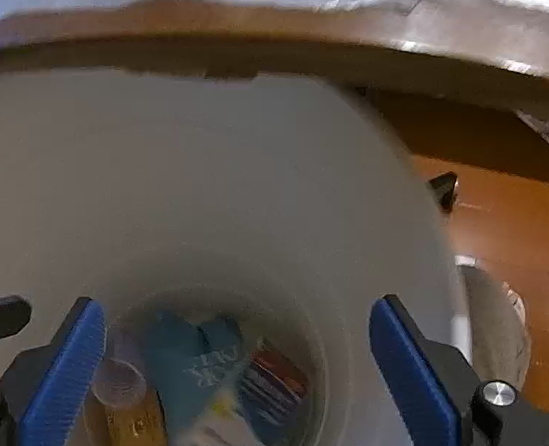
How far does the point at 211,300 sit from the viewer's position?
348 millimetres

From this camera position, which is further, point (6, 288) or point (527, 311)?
point (527, 311)

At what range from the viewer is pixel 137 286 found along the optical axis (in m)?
0.338

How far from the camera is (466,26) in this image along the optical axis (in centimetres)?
11.2

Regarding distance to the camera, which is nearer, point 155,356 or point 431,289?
point 431,289

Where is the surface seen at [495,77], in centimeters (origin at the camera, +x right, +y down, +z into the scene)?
(5.9, -3.7, 10.4)

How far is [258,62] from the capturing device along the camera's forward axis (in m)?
0.124

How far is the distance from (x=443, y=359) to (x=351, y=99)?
9.3 centimetres

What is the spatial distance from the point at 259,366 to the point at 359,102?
21.2cm

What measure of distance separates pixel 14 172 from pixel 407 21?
0.217 metres

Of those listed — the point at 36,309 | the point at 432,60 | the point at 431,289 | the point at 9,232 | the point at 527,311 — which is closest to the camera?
the point at 432,60

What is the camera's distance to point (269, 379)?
0.293m

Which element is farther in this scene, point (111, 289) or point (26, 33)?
point (111, 289)

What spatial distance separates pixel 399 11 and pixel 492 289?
23.9 centimetres

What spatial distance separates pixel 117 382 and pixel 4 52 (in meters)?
0.252

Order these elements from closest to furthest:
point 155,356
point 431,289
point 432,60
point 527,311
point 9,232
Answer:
point 432,60 → point 431,289 → point 9,232 → point 155,356 → point 527,311

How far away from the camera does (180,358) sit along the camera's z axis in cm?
32.3

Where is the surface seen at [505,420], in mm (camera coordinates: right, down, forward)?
(43, 37, 69)

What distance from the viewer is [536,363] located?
0.770 meters

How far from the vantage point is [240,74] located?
0.422 ft

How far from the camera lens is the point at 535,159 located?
1.062 meters

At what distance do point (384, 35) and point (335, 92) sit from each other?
40 mm

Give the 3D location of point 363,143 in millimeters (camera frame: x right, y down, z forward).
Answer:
(31, -27, 151)
